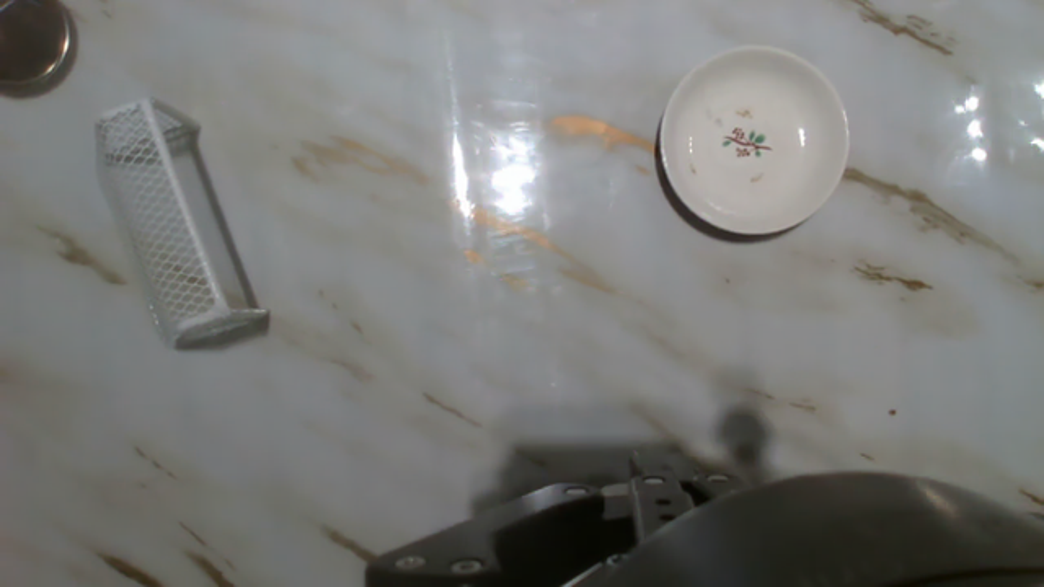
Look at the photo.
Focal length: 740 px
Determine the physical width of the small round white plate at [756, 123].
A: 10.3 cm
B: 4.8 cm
A
